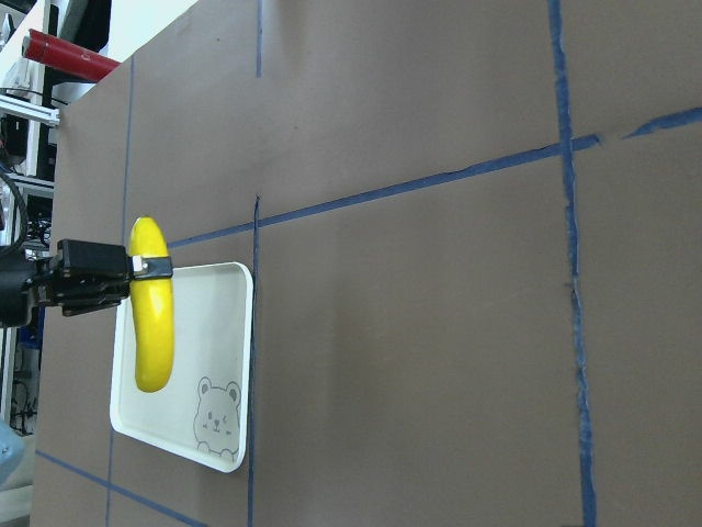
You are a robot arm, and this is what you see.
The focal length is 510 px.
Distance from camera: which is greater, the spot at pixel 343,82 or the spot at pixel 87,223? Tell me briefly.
I'd go with the spot at pixel 87,223.
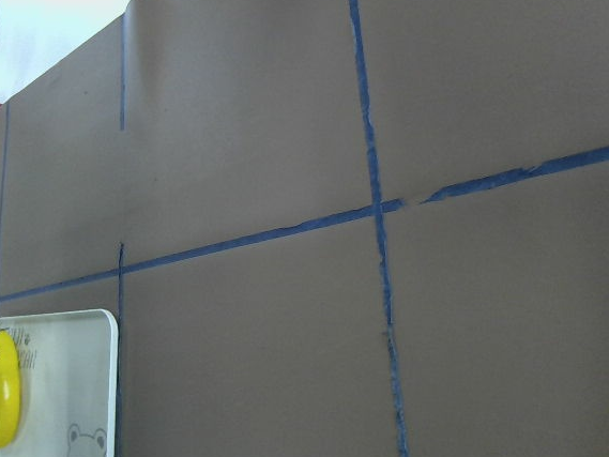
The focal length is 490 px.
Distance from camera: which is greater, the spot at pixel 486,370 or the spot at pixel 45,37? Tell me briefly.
I'd go with the spot at pixel 45,37.
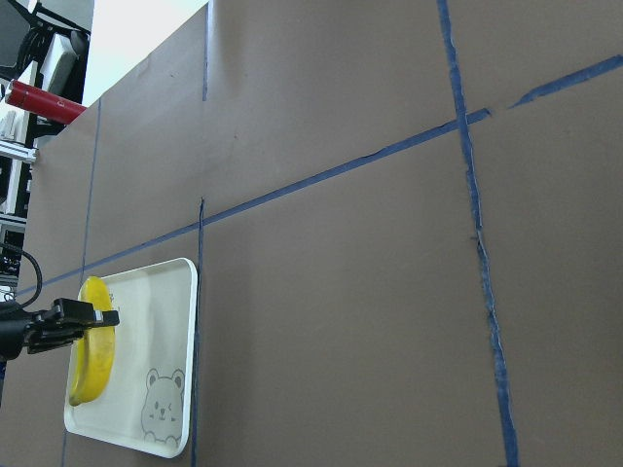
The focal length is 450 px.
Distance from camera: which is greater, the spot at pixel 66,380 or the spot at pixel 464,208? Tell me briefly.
I'd go with the spot at pixel 66,380.
